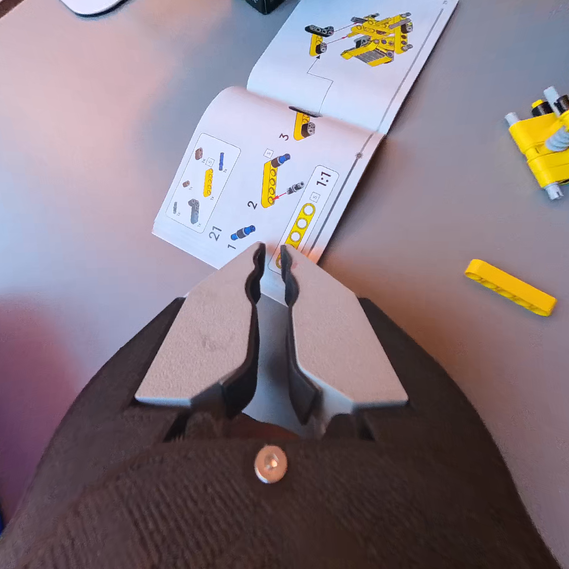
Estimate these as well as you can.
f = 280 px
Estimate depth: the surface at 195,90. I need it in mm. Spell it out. one hundred eighty-eight millimetres
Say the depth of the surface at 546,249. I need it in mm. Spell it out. one hundred forty-seven millimetres
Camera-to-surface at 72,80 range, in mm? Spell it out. two hundred millimetres
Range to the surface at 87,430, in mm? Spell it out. fifty-eight millimetres
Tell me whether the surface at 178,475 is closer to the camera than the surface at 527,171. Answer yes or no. yes
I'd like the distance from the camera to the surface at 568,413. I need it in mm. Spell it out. one hundred thirty-one millimetres
